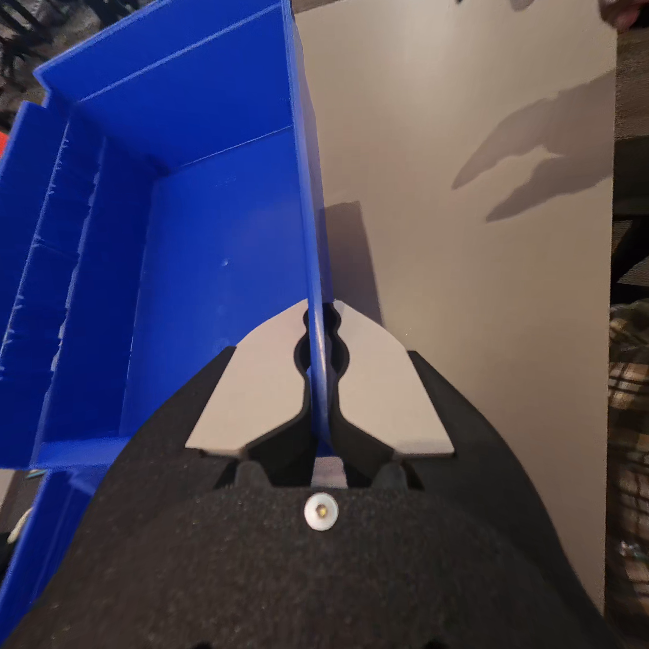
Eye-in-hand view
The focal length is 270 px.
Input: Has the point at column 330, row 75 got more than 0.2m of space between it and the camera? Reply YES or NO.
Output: YES
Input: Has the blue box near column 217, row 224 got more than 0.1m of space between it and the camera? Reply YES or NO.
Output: YES
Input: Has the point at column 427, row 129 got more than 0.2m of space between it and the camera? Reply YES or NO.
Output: YES
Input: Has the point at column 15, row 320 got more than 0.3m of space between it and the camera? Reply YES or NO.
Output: NO
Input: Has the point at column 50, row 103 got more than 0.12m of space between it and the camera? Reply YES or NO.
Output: YES
